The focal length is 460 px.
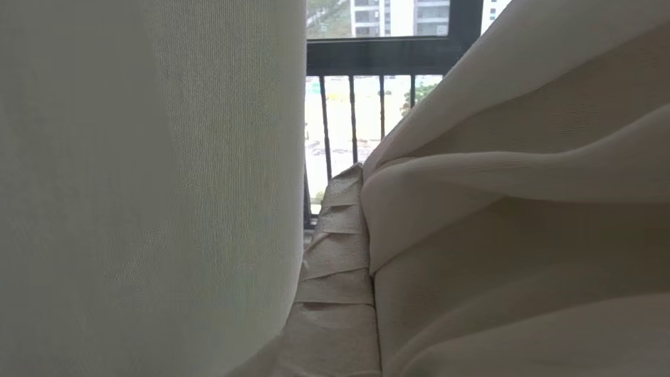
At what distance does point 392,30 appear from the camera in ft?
5.360

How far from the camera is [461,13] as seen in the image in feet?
5.134

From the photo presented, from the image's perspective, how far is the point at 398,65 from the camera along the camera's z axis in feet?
5.503

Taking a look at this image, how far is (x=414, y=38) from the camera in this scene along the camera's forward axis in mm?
1630

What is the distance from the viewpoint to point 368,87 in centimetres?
173.0
